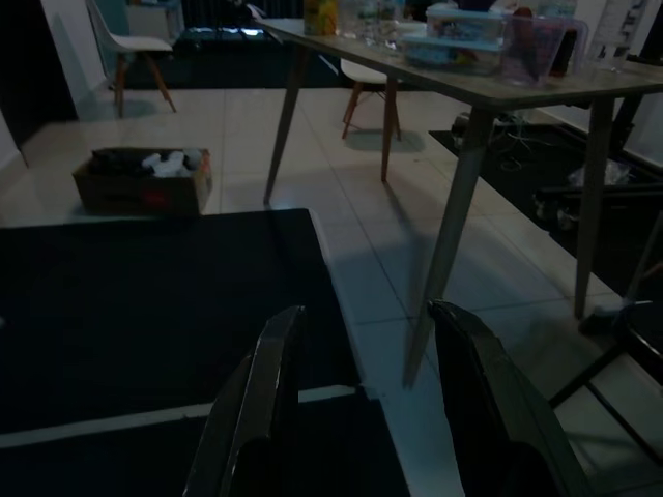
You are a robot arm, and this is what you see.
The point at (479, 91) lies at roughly 67.3 cm from the camera.
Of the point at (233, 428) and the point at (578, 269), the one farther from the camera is the point at (578, 269).
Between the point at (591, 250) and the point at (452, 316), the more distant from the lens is the point at (591, 250).
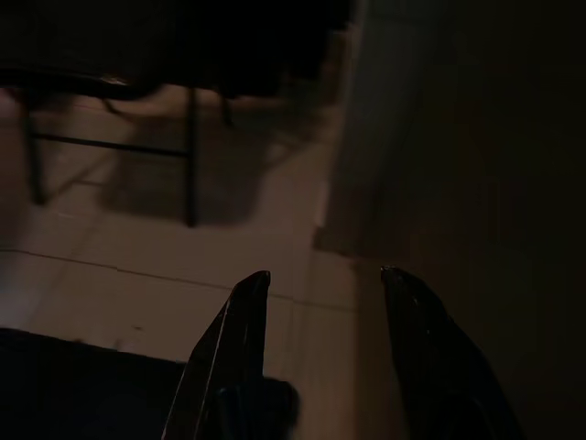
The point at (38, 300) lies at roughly 83.7 cm from the camera.
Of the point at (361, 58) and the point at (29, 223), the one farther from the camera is the point at (29, 223).
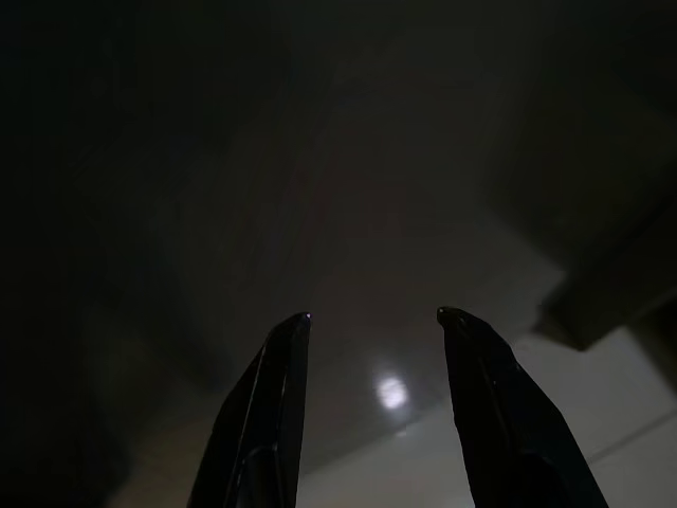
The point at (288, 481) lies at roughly 7.5 cm from the camera.
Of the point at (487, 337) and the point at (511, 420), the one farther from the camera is the point at (487, 337).
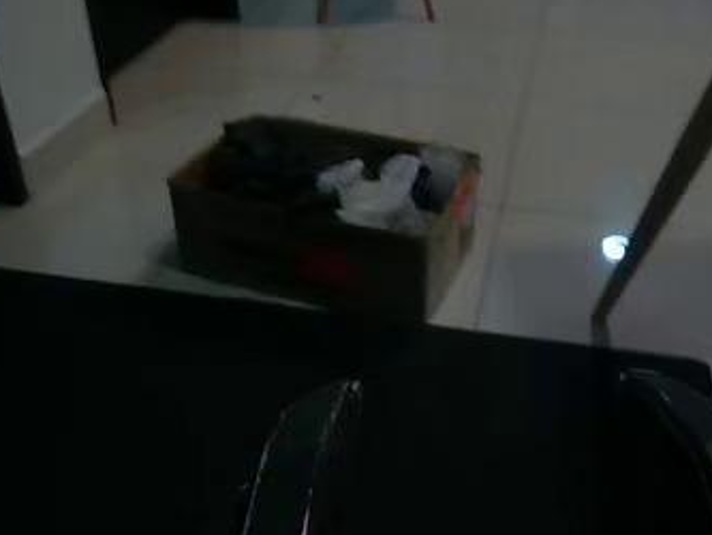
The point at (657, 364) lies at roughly 127.3 cm from the camera.
